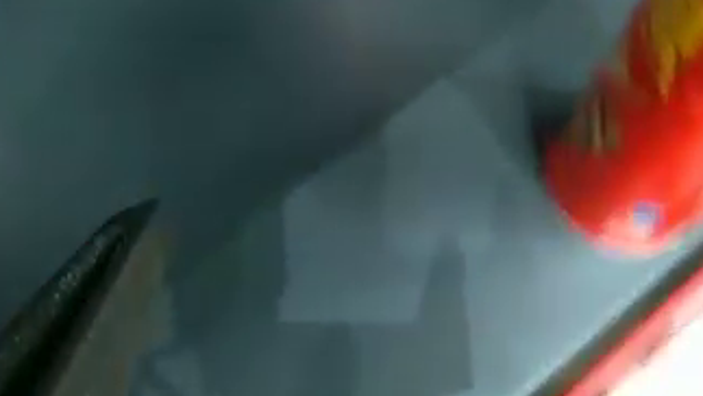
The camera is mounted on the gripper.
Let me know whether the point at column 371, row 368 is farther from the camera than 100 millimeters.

Yes.

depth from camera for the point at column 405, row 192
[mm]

290 millimeters.

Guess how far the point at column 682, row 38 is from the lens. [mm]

173 millimeters.

